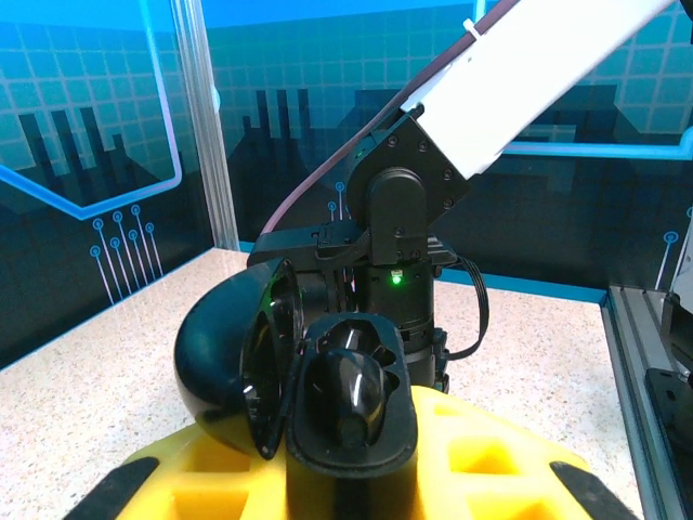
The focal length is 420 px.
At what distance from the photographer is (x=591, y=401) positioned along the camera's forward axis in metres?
0.436

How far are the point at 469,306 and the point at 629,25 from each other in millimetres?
445

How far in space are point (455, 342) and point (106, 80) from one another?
648mm

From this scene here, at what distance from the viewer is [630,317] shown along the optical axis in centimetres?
56.9

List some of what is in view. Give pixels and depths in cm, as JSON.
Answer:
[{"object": "black case", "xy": [347, 402], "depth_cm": 5.8}]

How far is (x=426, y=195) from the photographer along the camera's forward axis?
9.25 inches

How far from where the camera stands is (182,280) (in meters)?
0.748

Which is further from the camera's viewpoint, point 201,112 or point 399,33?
point 201,112

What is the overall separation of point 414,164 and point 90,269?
2.015 ft

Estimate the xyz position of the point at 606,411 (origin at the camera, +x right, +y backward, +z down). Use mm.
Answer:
(264, -423, 154)

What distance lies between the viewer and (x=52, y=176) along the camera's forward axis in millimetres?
591

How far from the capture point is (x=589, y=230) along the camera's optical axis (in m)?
0.635

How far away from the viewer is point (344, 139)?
73.7 cm

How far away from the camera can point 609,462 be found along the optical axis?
0.370m

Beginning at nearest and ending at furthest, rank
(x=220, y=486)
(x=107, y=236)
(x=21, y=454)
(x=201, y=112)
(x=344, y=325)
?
(x=220, y=486) < (x=344, y=325) < (x=21, y=454) < (x=107, y=236) < (x=201, y=112)

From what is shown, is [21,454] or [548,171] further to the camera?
[548,171]

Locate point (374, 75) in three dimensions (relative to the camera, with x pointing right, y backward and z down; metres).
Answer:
(0.044, -0.673, -0.295)

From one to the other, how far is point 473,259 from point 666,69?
364mm
